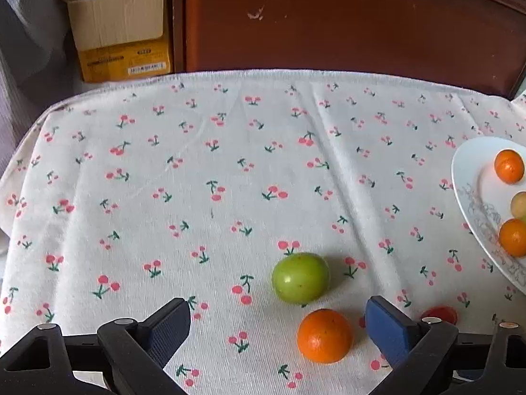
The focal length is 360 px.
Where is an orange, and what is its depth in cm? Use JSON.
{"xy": [324, 334], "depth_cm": 17.1}
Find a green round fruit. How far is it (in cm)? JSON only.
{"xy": [301, 276], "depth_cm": 18.8}
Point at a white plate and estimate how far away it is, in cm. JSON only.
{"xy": [483, 197], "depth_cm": 27.6}
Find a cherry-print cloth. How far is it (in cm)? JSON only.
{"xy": [137, 197], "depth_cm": 23.2}
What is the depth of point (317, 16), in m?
0.293
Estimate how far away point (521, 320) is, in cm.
21.0
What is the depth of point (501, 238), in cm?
23.6
